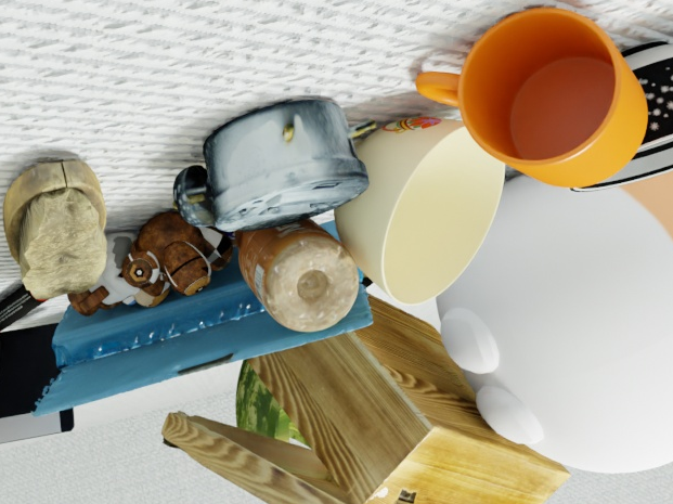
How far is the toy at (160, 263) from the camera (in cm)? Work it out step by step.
Edge pixels: (68, 295), (232, 244)
True size ≈ 12.0 cm
Size in the image = √((232 − 68)² + (295 − 244)²) = 172 px
Focal length ≈ 990 px
Depth = focal length × true size ÷ size in the image = 990 × 12.0 ÷ 172 = 69.1 cm
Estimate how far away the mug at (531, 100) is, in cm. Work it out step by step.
Edge pixels: (497, 21), (604, 181)
True size ≈ 10.1 cm
Size in the image = √((604 − 497)² + (181 − 21)²) = 192 px
Depth = focal length × true size ÷ size in the image = 990 × 10.1 ÷ 192 = 52.1 cm
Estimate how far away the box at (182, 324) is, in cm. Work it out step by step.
Edge pixels: (36, 401), (370, 311)
True size ≈ 24.2 cm
Size in the image = √((370 − 36)² + (401 − 311)²) = 346 px
Depth = focal length × true size ÷ size in the image = 990 × 24.2 ÷ 346 = 69.2 cm
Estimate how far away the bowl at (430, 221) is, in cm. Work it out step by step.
Edge pixels: (419, 116), (419, 303)
True size ≈ 11.6 cm
Size in the image = 303 − 116 = 187 px
Depth = focal length × true size ÷ size in the image = 990 × 11.6 ÷ 187 = 61.4 cm
